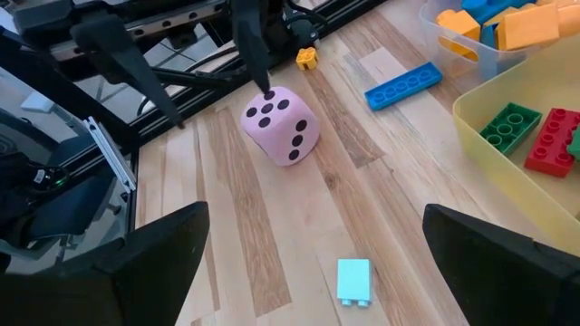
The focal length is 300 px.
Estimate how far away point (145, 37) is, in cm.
21.4
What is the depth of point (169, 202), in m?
0.482
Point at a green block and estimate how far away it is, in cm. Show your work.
Pixel: (512, 125)
Edge pixels: (499, 112), (524, 137)
Size in the image = √((524 − 499)² + (137 − 112)²) = 35 px
Actual size ≈ 3.6 cm
Distance from the camera = focal length × actual size ÷ size in the image = 300 × 3.6 ÷ 35 = 30.9 cm
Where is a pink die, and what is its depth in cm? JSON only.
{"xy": [278, 119], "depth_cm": 35.9}
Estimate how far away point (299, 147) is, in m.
0.396
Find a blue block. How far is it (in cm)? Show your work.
Pixel: (420, 78)
Edge pixels: (369, 102), (438, 70)
Size in the image = √((438 − 369)² + (102 − 70)²) = 76 px
Actual size ≈ 9.7 cm
Distance from the camera = focal length × actual size ÷ size in the image = 300 × 9.7 ÷ 76 = 38.3 cm
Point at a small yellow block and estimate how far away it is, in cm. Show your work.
Pixel: (306, 59)
Edge pixels: (296, 60), (318, 57)
Size in the image = √((318 − 296)² + (60 − 57)²) = 22 px
Actual size ≈ 3.7 cm
Distance from the camera = focal length × actual size ÷ size in the image = 300 × 3.7 ÷ 22 = 50.5 cm
